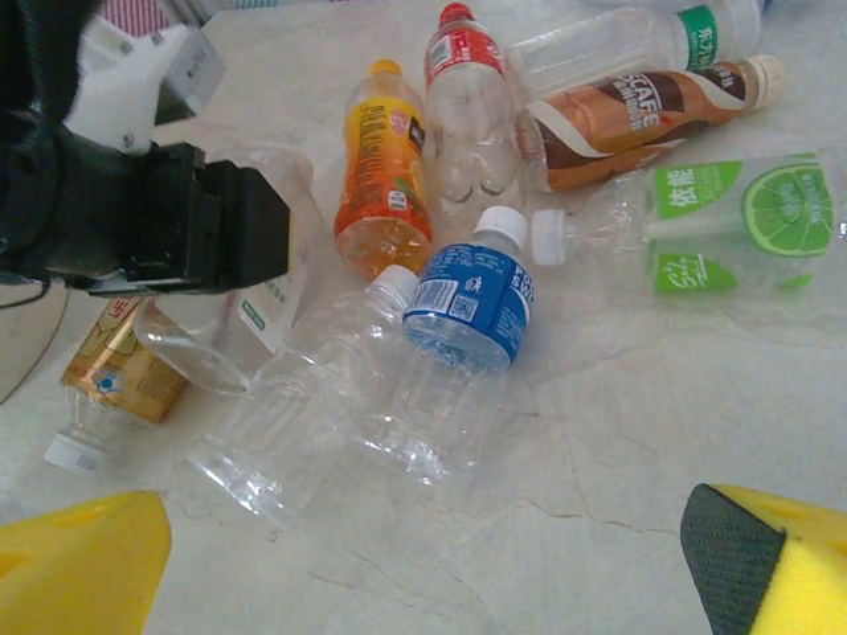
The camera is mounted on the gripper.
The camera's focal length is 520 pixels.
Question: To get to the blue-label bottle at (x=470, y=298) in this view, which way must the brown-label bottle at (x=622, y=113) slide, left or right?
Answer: left

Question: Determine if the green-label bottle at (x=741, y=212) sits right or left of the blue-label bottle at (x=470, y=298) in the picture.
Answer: right

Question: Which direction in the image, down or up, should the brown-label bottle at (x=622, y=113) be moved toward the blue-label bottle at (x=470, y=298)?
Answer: down

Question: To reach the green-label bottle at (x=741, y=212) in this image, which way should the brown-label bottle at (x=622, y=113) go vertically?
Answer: down

